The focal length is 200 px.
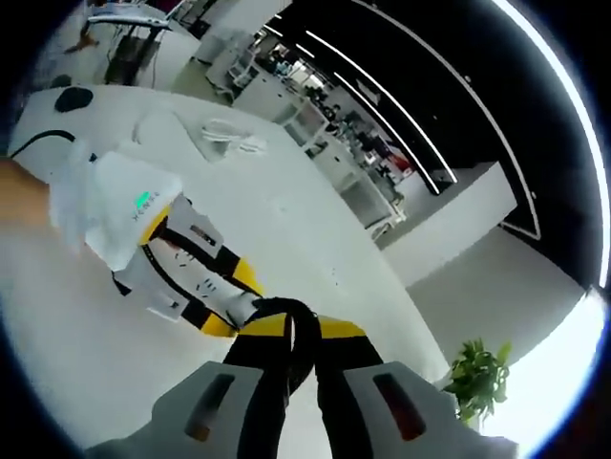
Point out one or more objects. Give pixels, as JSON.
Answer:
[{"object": "white coiled cord", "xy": [233, 138]}, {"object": "green-leaved plant", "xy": [479, 376]}]

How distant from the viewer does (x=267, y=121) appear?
891mm

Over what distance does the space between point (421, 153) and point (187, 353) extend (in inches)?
225.80

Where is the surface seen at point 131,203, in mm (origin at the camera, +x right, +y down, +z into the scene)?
(-79, -12, 67)

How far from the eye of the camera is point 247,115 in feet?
2.429

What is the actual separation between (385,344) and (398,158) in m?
5.399

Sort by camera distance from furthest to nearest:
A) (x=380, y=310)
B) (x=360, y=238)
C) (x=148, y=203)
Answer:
(x=360, y=238) → (x=380, y=310) → (x=148, y=203)

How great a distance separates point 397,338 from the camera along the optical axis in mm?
574

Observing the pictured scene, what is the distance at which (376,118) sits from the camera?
14.464 feet

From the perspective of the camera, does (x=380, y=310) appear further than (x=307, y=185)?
No

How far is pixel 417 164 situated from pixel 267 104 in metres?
4.313

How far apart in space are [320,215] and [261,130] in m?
0.431

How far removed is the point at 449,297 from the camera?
7.830 feet

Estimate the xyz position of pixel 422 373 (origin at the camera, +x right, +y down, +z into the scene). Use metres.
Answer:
(0.482, 0.586, 0.559)

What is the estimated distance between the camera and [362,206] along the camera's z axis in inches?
62.17

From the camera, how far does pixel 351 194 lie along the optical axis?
62.34 inches

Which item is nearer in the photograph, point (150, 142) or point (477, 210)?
point (150, 142)

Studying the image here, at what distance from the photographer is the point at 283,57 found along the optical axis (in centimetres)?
366.2
